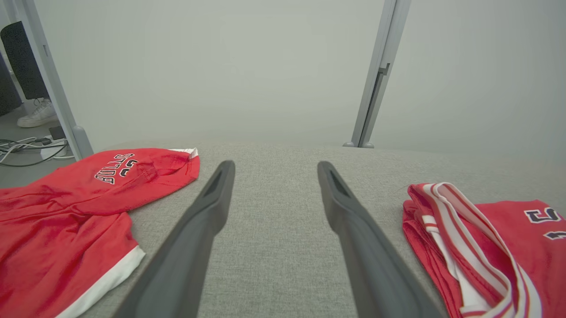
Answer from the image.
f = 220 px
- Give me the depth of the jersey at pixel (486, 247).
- 19.9 cm.
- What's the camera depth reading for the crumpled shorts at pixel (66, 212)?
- 21.3 cm.
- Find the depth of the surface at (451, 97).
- 66.2 cm.
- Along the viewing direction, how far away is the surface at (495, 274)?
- 17.4 cm.
